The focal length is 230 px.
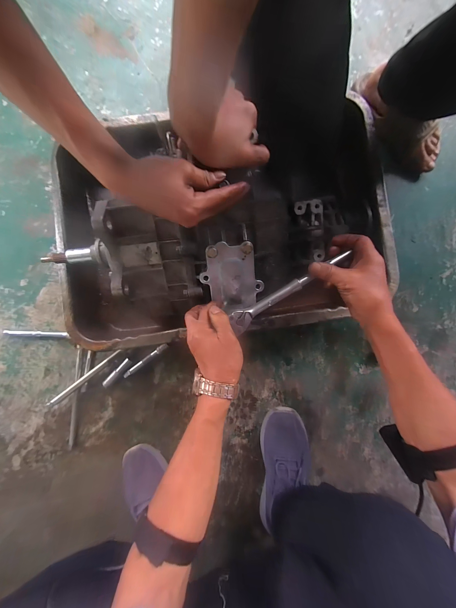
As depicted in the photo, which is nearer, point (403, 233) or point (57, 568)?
point (57, 568)

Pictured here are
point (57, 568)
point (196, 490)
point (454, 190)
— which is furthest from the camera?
point (454, 190)

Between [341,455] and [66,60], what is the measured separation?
3.679 feet

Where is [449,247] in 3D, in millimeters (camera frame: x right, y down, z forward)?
(509, -130, 526)

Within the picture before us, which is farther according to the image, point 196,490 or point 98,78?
point 98,78

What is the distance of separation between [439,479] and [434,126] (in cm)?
64.2

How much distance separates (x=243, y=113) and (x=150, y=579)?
0.506 m

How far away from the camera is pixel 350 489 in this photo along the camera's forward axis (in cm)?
52.1

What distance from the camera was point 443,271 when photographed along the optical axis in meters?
0.525

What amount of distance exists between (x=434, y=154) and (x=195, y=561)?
1.028 m

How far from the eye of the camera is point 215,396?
0.299 metres

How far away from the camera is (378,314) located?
29.6cm

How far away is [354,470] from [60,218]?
828mm

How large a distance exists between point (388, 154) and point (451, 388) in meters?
0.558

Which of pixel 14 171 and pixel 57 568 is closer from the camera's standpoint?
pixel 57 568

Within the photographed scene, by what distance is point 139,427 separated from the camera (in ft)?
1.730

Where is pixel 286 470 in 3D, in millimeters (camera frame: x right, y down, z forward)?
(116, 328, 450)

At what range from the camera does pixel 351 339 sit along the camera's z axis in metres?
0.532

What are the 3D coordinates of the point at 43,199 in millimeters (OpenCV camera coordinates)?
(-443, -252, 549)

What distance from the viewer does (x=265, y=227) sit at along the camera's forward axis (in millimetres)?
367

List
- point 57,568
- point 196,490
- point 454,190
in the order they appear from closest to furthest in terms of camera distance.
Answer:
point 196,490 → point 57,568 → point 454,190

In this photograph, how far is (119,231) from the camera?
0.345 meters

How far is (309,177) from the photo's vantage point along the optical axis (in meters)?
0.373
